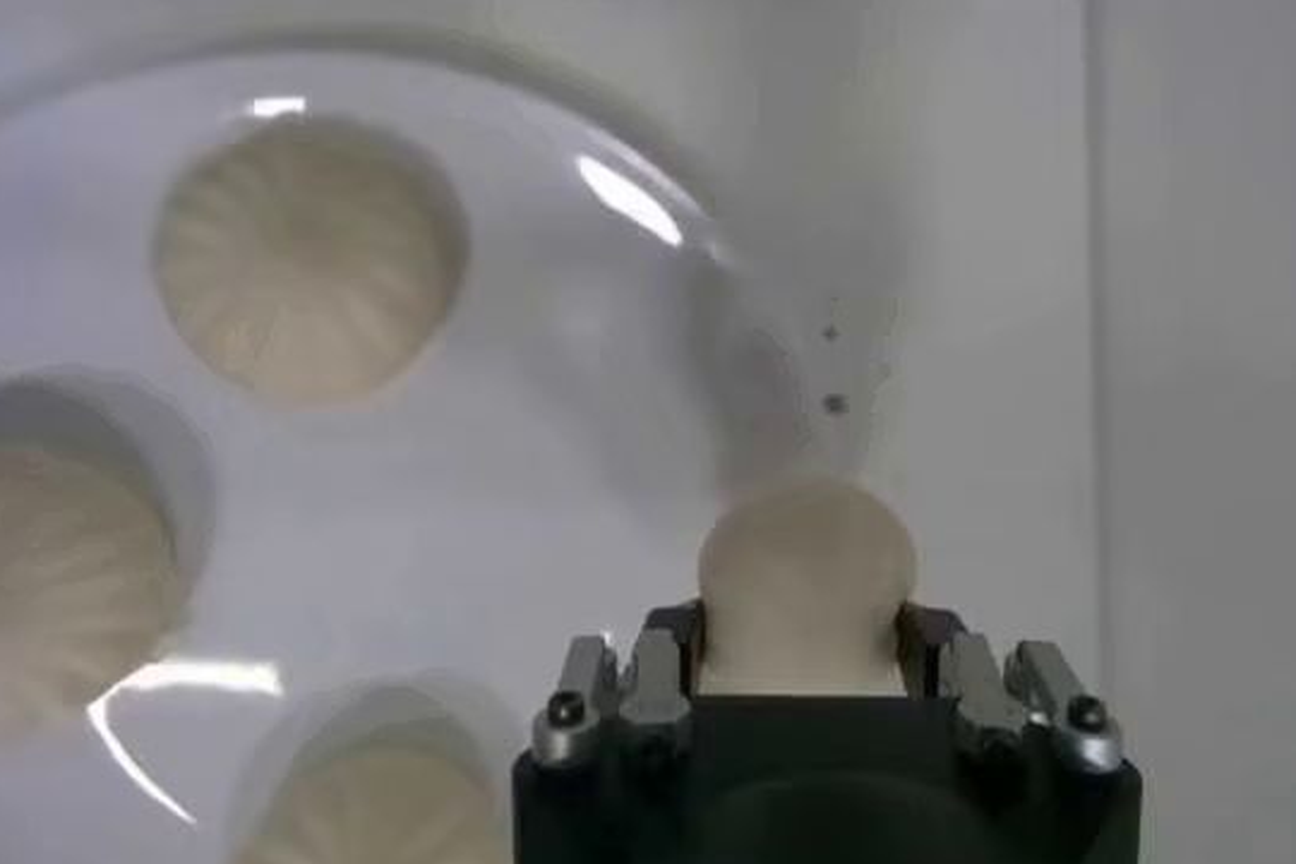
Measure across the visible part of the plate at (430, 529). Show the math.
Real size ~ 25.5 cm
Edges: (145, 460), (822, 460)
Size in the image = 822 - 145 = 677 px
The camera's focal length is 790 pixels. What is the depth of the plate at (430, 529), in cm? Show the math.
Depth = focal length * real size / size in the image = 790 * 25.5 / 677 = 29.8 cm
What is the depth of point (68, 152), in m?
0.255
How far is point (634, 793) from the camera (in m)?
0.137
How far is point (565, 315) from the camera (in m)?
0.314
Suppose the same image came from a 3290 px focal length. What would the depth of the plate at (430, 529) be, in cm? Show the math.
Depth = focal length * real size / size in the image = 3290 * 25.5 / 677 = 123.9 cm
